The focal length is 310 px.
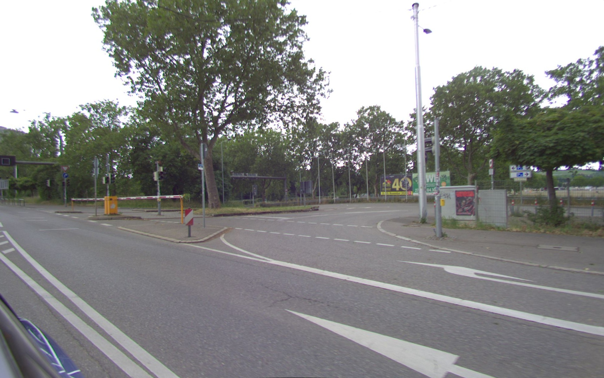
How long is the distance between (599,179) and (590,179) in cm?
20

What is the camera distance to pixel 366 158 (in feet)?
152

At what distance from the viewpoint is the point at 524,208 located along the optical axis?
10.2m

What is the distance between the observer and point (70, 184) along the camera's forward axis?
3962cm

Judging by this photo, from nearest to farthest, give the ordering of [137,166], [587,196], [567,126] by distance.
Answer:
1. [567,126]
2. [587,196]
3. [137,166]

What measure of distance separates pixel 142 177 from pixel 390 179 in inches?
1359

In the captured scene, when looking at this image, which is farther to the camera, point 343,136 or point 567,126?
point 343,136

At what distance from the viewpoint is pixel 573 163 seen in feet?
29.6

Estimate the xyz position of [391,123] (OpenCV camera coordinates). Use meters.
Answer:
(12.86, -8.47, 42.83)

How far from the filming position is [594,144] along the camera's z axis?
27.1 ft

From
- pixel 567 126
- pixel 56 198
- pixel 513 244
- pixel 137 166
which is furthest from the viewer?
pixel 56 198

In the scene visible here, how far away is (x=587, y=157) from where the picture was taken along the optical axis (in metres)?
8.75

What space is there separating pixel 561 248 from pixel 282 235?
7.22m

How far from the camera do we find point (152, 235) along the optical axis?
10677 millimetres

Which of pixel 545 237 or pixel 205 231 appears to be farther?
pixel 205 231

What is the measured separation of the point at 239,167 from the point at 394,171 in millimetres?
28500

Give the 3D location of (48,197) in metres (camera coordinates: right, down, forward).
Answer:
(-38.46, 1.36, 48.46)

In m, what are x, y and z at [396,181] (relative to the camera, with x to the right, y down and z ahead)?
(13.72, -0.83, 43.41)

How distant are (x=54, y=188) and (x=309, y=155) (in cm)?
3718

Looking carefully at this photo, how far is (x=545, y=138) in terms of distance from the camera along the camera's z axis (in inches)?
339

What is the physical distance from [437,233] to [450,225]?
88.9 inches

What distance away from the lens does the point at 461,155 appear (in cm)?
3929

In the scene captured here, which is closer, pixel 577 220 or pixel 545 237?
pixel 545 237
